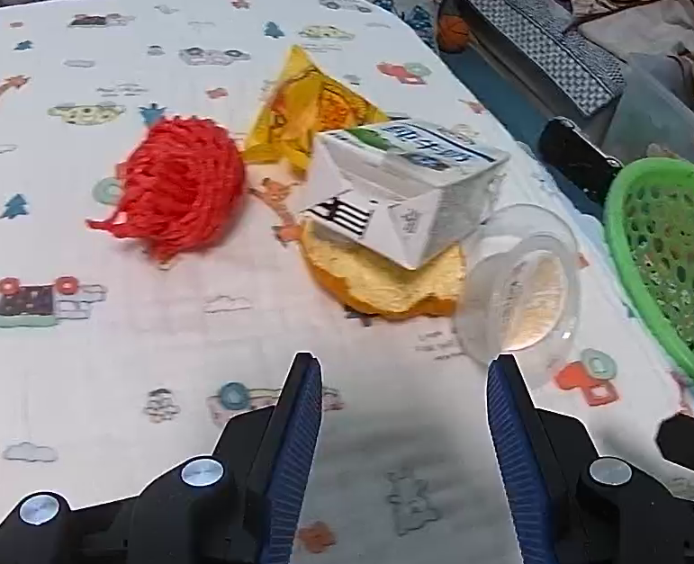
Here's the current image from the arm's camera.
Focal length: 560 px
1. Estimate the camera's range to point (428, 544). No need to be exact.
~20 cm.
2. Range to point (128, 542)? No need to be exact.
~7 cm.
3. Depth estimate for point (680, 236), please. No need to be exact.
~47 cm.
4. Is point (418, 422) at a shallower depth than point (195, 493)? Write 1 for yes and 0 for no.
0
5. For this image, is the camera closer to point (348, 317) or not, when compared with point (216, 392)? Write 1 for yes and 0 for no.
0
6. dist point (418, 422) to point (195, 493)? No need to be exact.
~17 cm.
